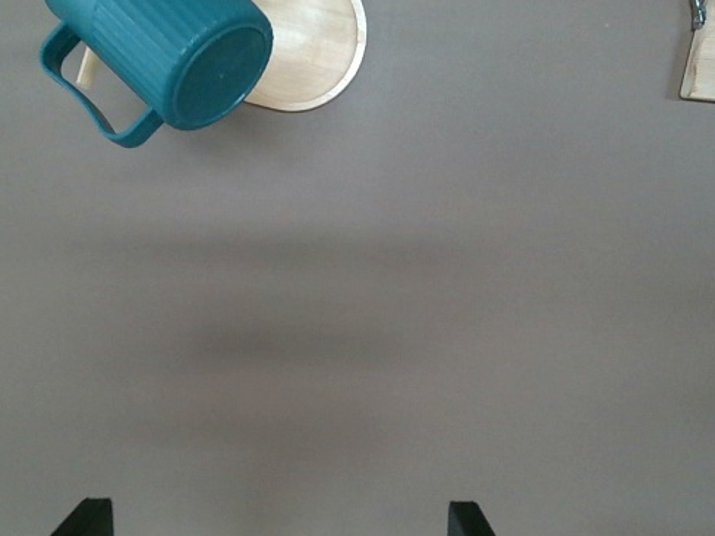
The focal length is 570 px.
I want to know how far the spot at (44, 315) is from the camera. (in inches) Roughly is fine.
Roughly 22 inches.

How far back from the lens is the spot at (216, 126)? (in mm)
Roughly 543 millimeters.

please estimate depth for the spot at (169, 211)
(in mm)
Roughly 557 millimeters.

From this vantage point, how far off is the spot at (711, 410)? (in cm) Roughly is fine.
Roughly 67 centimeters.

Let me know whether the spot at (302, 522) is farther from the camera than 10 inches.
Yes.

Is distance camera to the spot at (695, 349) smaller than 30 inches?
Yes.

